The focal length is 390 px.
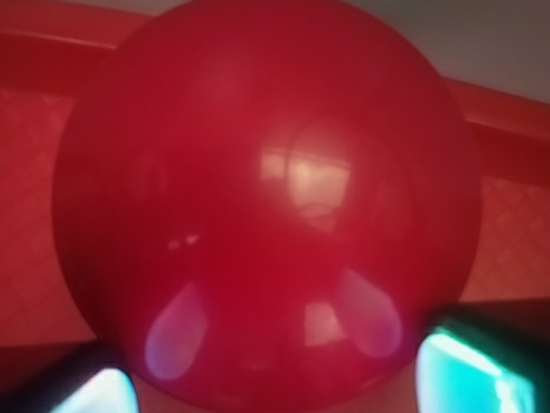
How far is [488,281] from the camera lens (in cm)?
10.5

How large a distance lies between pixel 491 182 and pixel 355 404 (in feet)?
0.24

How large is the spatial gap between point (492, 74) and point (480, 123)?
1.3 centimetres

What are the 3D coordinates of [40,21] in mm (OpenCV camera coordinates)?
(-56, -44, 91)

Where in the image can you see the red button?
[266, 189]

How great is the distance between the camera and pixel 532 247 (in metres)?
0.11

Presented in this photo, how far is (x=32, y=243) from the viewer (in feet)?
0.30

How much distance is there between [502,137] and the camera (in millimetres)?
105

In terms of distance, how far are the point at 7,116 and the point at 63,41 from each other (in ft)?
0.08

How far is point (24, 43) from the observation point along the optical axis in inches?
3.59

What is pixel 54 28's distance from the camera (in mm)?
91

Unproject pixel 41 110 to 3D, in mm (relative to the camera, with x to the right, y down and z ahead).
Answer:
(-60, -25, 98)

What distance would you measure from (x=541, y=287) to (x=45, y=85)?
147 mm

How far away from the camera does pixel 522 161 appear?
110 mm

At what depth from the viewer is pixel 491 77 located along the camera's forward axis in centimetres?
10.2
